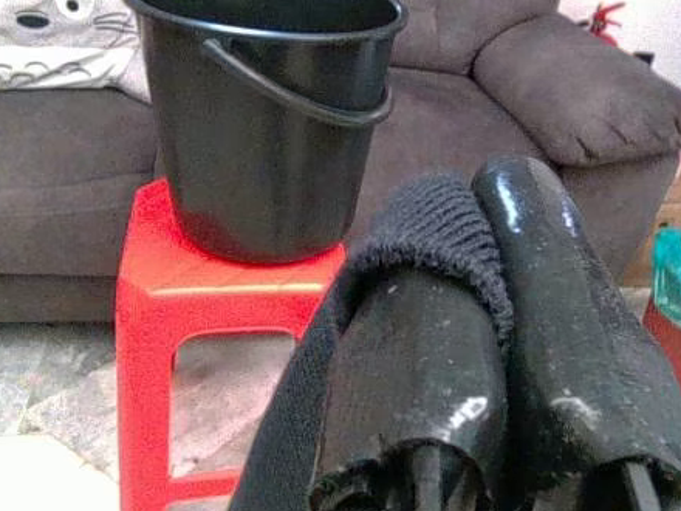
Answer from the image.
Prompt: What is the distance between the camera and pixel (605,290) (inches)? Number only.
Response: 2.6

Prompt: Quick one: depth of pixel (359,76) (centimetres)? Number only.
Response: 65.8

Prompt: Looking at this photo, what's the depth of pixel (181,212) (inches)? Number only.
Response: 30.4

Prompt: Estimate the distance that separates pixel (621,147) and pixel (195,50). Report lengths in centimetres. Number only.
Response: 75.1

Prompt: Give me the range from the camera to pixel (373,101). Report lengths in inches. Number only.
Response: 27.5

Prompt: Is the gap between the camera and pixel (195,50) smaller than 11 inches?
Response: No

